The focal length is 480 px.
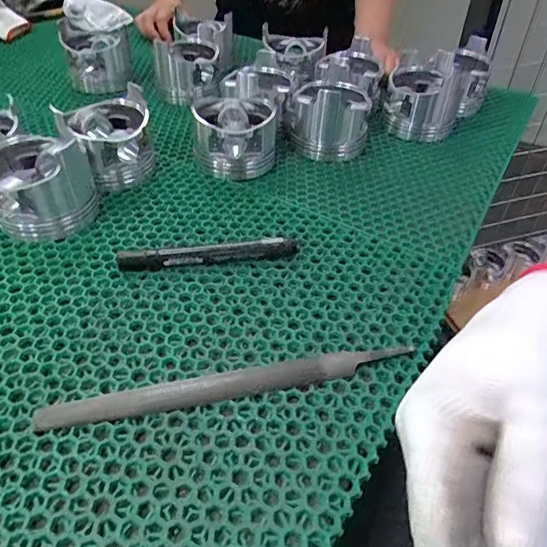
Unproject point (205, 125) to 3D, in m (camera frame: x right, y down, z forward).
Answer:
(-0.065, -0.141, 0.454)

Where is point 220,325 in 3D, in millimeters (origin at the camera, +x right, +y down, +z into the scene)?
(-39, 38, 346)

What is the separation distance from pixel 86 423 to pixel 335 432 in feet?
0.495

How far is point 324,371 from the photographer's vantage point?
0.317 m

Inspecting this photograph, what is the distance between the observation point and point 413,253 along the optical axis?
16.16 inches

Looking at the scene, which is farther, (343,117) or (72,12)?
(72,12)

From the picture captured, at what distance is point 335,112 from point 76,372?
34.7 cm

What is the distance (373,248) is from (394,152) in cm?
19.0

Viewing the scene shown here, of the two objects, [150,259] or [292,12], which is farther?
[292,12]

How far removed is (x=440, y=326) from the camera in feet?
1.153

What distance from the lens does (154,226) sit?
0.426 meters

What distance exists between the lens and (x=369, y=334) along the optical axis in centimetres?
34.4

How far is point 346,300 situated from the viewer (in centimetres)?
36.7

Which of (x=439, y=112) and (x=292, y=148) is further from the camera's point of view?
(x=439, y=112)

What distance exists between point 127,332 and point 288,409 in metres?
0.127

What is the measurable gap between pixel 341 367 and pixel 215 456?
0.100 m

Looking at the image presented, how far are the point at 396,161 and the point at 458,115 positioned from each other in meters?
0.137

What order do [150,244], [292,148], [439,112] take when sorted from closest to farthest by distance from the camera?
1. [150,244]
2. [292,148]
3. [439,112]

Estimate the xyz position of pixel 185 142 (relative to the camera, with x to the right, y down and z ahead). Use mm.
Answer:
(-100, -149, 543)

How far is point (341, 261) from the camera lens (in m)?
0.398

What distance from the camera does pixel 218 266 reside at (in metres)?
0.389

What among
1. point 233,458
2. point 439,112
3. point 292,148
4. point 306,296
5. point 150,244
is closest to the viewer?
point 233,458

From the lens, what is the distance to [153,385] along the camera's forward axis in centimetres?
30.5
